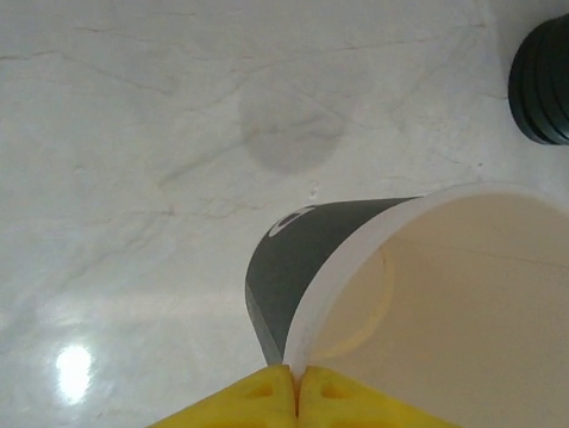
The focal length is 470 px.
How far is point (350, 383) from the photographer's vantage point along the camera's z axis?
3.19 inches

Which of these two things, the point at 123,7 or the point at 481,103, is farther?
the point at 481,103

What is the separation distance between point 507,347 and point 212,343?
8.05 inches

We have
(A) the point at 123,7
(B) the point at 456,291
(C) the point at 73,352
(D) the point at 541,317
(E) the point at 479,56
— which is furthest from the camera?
(E) the point at 479,56

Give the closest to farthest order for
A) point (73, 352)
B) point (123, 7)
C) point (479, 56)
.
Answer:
point (123, 7) < point (73, 352) < point (479, 56)

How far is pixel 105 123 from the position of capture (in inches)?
9.98

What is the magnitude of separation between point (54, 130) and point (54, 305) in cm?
9.8

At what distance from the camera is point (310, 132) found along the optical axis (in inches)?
11.38

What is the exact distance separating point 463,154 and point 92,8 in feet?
0.82

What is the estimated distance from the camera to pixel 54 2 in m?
0.23

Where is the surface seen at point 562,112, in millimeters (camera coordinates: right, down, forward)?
(180, -66, 298)

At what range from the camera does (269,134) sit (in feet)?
0.93

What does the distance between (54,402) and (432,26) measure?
1.080ft

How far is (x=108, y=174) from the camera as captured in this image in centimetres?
25.9

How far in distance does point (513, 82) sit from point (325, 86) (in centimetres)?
13.9

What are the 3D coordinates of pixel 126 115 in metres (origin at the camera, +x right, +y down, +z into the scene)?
(-0.086, -0.054, 0.256)

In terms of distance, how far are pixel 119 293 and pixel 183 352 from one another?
0.06 metres

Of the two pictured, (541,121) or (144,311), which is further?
(541,121)

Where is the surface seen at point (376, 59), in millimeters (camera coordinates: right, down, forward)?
(58, -97, 292)

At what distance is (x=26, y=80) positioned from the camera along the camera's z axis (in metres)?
0.24

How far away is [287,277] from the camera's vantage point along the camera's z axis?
130mm

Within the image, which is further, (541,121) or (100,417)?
(541,121)

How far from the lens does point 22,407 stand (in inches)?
10.69
